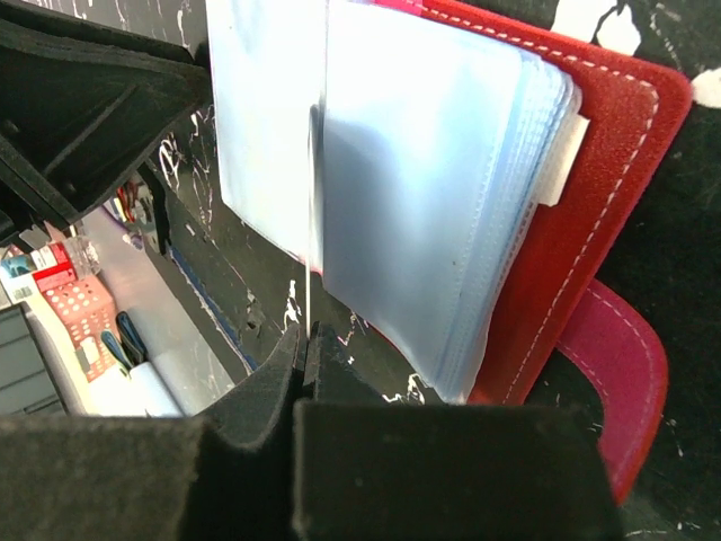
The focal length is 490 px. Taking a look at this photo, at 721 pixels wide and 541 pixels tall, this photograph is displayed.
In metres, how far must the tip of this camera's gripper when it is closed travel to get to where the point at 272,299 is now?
0.102

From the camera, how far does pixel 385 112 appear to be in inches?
4.89

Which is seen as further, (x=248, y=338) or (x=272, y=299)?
(x=248, y=338)

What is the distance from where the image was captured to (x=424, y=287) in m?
0.132

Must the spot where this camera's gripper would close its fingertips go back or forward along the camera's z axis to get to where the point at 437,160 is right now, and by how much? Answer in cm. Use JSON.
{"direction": "back", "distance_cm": 3.3}

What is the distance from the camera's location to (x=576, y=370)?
0.120 meters

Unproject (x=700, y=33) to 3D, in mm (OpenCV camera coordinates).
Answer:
(52, -37, 78)

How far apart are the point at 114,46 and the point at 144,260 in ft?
1.007

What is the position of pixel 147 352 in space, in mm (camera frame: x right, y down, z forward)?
(-302, 116, 672)

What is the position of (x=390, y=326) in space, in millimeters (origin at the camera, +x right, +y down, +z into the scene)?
(9, 17, 149)

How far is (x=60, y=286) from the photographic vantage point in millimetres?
697

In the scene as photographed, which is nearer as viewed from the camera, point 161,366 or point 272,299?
point 272,299

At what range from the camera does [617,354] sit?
0.106 meters

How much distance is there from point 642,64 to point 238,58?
0.127m

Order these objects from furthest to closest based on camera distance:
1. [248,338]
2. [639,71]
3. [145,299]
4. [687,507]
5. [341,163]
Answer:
[145,299]
[248,338]
[341,163]
[687,507]
[639,71]

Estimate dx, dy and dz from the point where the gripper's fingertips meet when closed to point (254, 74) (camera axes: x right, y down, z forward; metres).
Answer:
(-0.020, -0.085, 0.014)

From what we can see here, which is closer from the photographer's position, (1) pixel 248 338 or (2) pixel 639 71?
(2) pixel 639 71

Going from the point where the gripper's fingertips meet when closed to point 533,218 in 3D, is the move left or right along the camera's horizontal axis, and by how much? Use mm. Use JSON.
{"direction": "right", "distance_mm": 53}

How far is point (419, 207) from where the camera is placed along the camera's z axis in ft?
0.409

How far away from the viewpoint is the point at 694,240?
0.292ft

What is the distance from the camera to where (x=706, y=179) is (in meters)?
0.084

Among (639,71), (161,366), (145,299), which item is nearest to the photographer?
(639,71)

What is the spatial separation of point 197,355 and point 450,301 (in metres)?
0.349

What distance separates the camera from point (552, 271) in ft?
0.356

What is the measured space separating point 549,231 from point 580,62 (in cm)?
3.3

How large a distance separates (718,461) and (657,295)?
0.119 ft

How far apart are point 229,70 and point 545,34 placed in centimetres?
11.6
